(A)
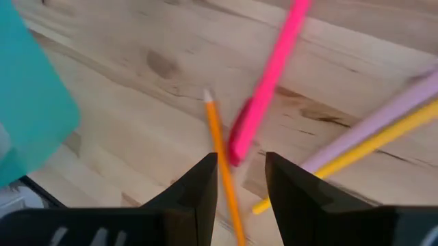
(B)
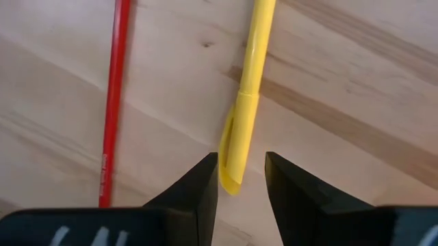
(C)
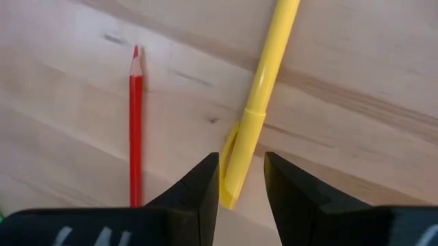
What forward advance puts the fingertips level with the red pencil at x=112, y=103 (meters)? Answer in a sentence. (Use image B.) That'd be 0.036 m.
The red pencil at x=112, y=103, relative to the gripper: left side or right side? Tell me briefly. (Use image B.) Left, judging by the image.
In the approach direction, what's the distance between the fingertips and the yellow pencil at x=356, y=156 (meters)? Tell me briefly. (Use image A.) About 0.026 m along the axis.
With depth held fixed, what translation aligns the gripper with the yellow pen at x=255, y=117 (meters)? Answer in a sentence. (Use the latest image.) Shift it 0.006 m to the right and 0.018 m up.
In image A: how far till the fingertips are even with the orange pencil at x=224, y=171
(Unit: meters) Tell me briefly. Around 0.062 m forward.
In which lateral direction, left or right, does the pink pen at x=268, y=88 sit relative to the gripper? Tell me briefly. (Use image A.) Right, I think.
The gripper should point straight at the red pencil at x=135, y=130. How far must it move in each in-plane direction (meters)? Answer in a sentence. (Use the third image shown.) Move 0.065 m to the left and 0.003 m up to align with the red pencil at x=135, y=130.
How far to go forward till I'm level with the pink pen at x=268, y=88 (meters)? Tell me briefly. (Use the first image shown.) 0.053 m more.
